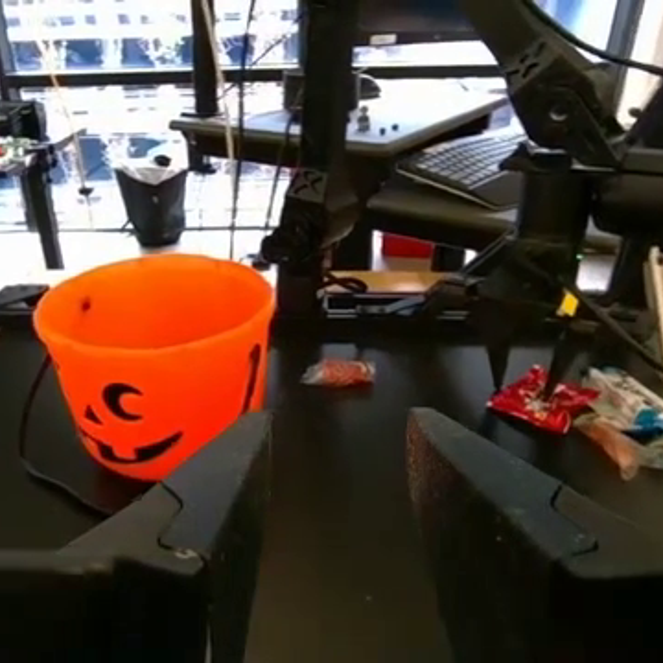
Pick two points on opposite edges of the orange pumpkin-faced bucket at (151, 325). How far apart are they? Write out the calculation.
True size: about 15.9 cm
Opposite edges: (66, 399), (272, 315)
Apparent size = sqrt((272 - 66)^2 + (399 - 315)^2) = 222 px
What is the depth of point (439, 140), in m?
1.038
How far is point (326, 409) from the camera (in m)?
0.549
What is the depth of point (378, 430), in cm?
52.0
